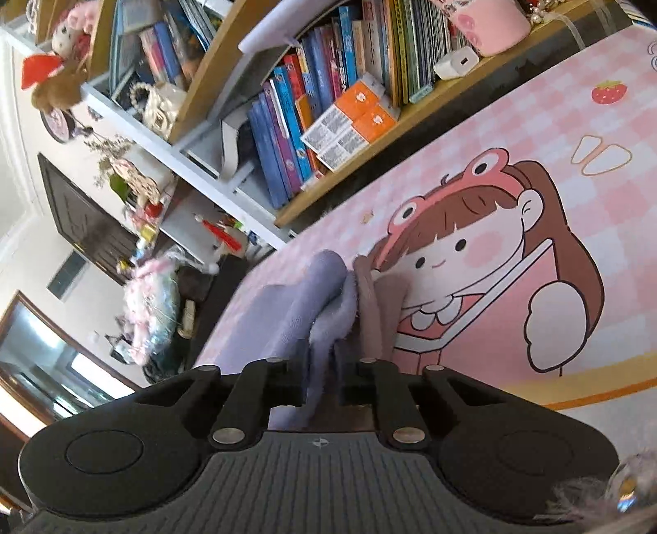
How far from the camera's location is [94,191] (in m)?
1.33

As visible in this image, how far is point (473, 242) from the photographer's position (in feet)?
0.60

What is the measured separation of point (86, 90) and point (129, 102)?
0.440ft

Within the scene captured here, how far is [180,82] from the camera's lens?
468 millimetres

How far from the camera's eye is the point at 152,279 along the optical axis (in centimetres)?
72.9

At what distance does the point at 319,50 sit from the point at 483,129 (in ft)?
0.90

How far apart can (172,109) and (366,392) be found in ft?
1.91

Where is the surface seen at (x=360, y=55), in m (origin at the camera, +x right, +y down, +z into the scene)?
(0.062, -0.314, 0.358)

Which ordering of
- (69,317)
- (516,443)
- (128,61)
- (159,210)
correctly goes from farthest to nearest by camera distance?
(69,317) → (159,210) → (128,61) → (516,443)

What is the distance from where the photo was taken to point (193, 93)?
0.42 metres

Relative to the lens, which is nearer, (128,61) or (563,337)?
(563,337)

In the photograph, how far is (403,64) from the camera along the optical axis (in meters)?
0.34

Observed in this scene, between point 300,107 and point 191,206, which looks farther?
point 191,206

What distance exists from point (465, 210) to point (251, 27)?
429 millimetres

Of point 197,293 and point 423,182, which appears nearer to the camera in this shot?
point 423,182

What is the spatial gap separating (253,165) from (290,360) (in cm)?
60.7

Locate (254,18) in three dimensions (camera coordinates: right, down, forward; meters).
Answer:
(-0.096, -0.387, 0.338)

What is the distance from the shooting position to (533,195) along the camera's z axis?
157 millimetres

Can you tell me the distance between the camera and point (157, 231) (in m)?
0.93

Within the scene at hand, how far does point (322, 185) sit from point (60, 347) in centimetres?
419.4

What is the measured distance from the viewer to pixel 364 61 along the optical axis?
0.36 meters

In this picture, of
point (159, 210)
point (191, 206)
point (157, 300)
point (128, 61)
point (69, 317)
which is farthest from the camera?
point (69, 317)

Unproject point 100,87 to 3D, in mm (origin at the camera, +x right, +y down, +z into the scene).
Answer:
(-481, -413, 457)
